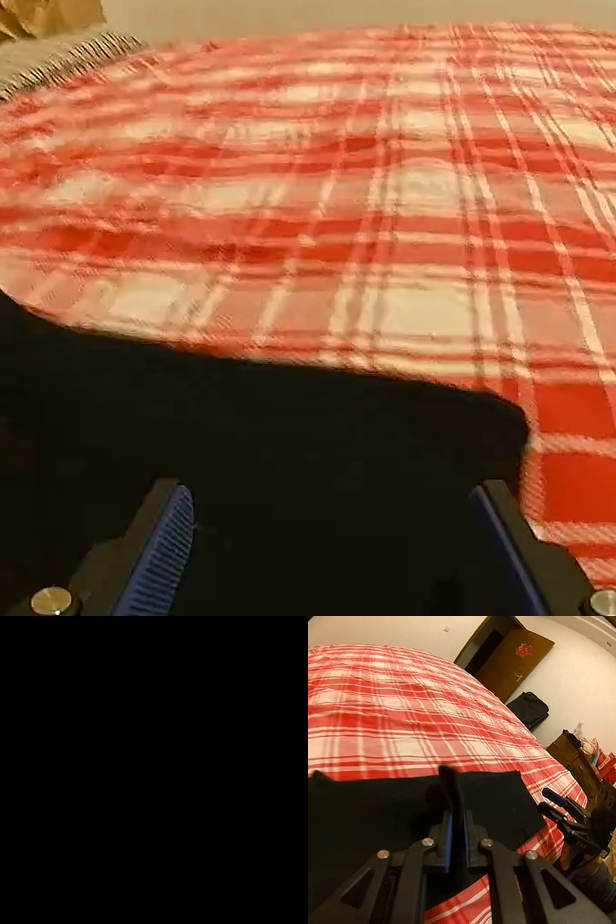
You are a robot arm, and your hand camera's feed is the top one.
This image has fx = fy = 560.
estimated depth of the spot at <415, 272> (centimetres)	31.1
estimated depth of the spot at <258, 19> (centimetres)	205.5
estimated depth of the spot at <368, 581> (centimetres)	14.2
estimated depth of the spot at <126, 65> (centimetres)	119.5
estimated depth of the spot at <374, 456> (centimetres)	17.6
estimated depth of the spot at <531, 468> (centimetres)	18.5
